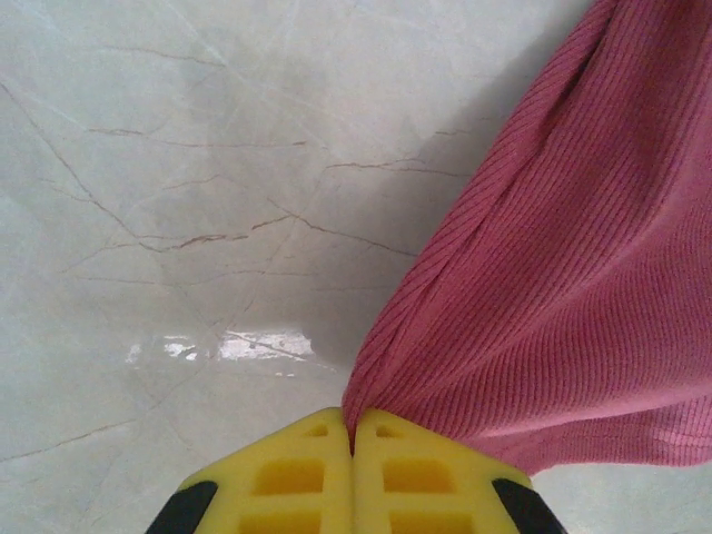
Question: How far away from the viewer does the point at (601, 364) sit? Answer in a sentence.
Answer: Its depth is about 12.2 cm.

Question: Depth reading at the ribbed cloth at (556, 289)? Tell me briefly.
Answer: Around 11.1 cm.

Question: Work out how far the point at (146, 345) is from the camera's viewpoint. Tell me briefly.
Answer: About 11.2 cm.

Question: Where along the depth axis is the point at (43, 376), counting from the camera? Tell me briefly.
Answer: Roughly 10.9 cm.

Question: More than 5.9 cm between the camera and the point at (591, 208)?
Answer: Yes

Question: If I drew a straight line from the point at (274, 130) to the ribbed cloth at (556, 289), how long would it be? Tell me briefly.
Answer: About 8.0 cm, straight-line.

